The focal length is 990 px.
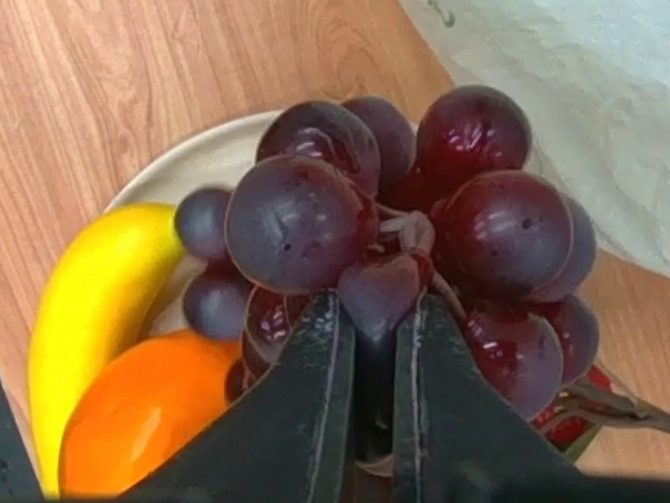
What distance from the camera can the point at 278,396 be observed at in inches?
4.03

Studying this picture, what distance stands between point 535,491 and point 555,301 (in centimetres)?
12.4

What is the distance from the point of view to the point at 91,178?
0.383 m

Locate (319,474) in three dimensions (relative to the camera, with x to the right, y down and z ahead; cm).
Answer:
(-0.1, 1.8, 8.3)

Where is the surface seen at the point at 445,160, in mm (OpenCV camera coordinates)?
(18, -15, 160)

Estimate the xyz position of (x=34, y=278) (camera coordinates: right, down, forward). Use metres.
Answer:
(-0.114, 0.010, 0.383)

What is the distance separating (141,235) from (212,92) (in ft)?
0.239

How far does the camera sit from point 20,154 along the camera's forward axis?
380 mm

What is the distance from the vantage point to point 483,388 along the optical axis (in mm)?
104

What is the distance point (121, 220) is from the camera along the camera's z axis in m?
0.344

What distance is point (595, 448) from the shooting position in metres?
0.406

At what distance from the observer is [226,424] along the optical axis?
0.096 metres

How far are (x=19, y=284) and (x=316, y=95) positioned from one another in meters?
0.135

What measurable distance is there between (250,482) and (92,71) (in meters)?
0.324

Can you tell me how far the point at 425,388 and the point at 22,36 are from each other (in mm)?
318

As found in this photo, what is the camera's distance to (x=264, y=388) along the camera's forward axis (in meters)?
0.105

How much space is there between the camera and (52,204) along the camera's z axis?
0.382m
